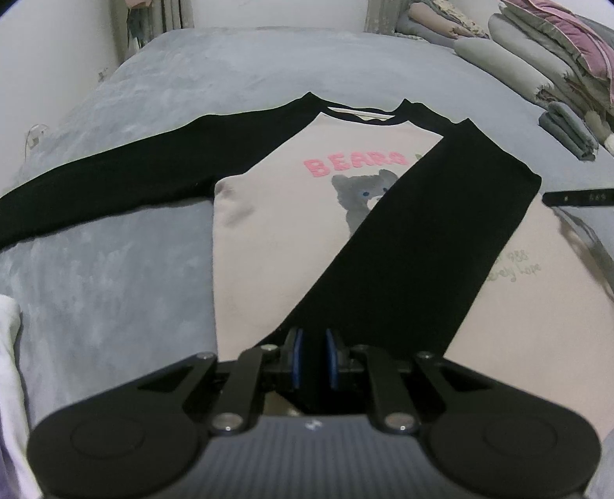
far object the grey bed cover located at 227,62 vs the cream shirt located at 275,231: The grey bed cover.
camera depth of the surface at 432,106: 44.7 cm.
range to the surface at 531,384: 13.5 cm.
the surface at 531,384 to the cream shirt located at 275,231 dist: 21.3 cm.
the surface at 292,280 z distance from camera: 18.4 cm.
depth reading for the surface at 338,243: 20.8 cm.
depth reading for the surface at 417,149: 31.0 cm.
